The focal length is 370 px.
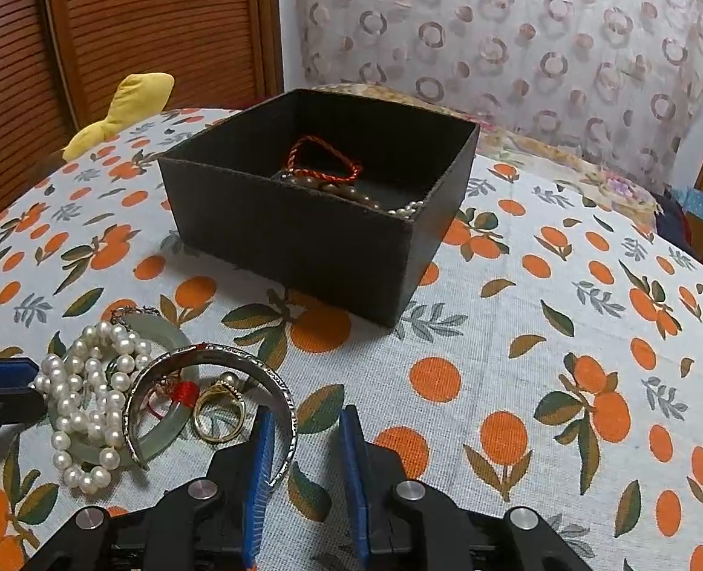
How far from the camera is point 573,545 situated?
3.64 inches

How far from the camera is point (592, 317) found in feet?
0.567

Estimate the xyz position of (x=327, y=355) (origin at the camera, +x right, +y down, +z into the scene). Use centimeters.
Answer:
(-0.9, 2.8, 14.8)

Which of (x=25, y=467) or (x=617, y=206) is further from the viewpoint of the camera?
(x=617, y=206)

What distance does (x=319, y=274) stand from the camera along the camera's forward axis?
0.158 meters

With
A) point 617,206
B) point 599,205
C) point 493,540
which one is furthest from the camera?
point 617,206

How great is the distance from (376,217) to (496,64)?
1.994 meters

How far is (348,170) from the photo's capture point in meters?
0.251

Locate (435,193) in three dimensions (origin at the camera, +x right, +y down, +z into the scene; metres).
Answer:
(0.032, -0.035, 0.134)

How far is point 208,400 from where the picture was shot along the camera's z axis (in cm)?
12.9

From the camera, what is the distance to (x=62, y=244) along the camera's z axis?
201 mm

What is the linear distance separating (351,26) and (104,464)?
2.242m

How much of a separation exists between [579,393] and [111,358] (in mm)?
206

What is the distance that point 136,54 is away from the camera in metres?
0.687

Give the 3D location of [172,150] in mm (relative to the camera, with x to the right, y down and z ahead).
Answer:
(-86, -70, 162)

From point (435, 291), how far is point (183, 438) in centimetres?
12.9

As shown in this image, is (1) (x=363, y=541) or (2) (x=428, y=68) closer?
(1) (x=363, y=541)

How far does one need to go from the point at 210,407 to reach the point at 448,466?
0.090 metres

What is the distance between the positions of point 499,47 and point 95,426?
209.0 centimetres

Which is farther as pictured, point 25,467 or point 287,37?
point 287,37

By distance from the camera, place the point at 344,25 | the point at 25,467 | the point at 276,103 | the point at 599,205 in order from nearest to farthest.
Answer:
the point at 25,467, the point at 276,103, the point at 599,205, the point at 344,25

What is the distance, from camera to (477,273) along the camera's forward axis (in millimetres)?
190

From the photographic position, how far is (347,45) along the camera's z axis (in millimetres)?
1824
